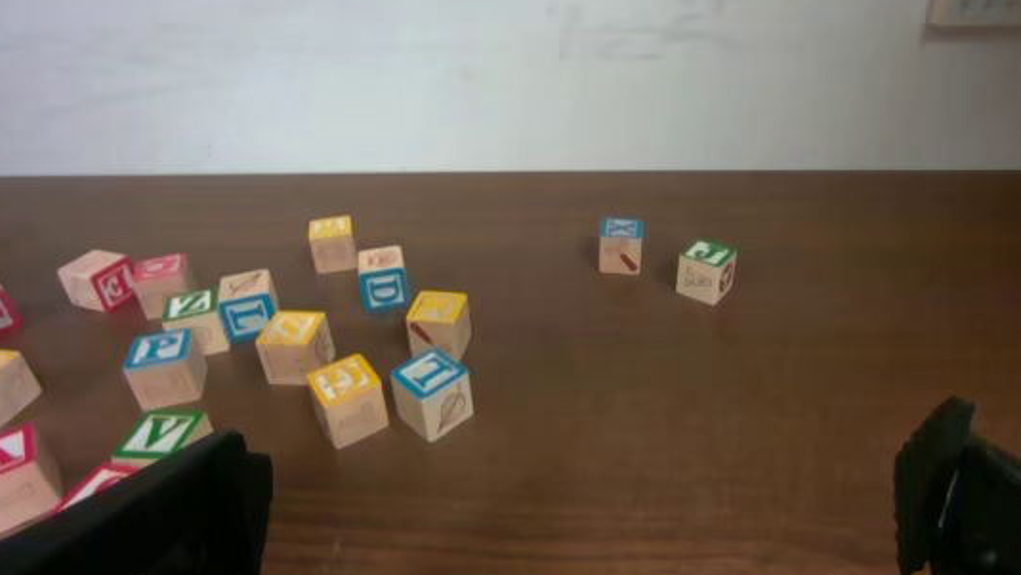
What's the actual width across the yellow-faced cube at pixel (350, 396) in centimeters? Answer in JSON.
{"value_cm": 3.2}
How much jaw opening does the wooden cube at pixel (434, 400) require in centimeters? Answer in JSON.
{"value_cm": 4.2}
